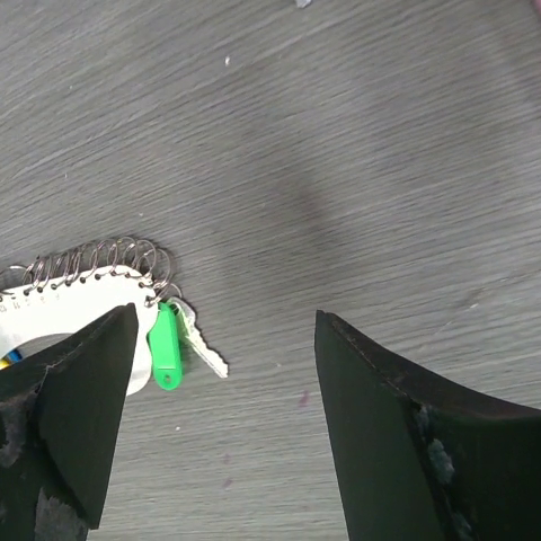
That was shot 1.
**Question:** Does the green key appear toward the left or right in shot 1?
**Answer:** Left.

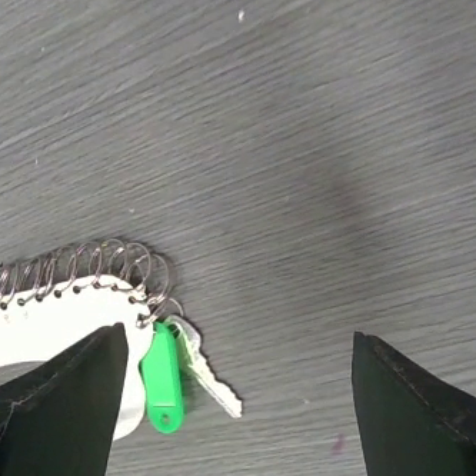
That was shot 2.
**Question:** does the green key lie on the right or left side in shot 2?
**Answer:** Left.

